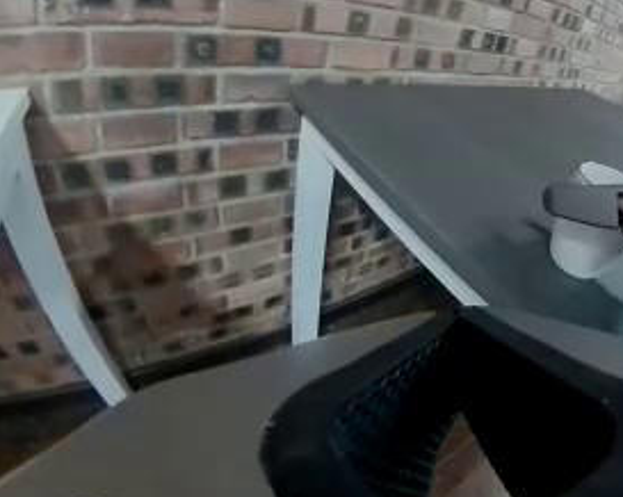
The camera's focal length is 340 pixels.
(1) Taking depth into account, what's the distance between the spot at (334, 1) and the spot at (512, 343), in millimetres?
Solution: 562 millimetres
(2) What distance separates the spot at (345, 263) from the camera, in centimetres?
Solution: 95 centimetres
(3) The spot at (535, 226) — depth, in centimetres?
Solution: 32 centimetres
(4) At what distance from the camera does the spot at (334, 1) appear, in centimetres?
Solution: 46 centimetres
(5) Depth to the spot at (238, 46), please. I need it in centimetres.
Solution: 48 centimetres
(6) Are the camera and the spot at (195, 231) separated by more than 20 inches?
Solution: yes
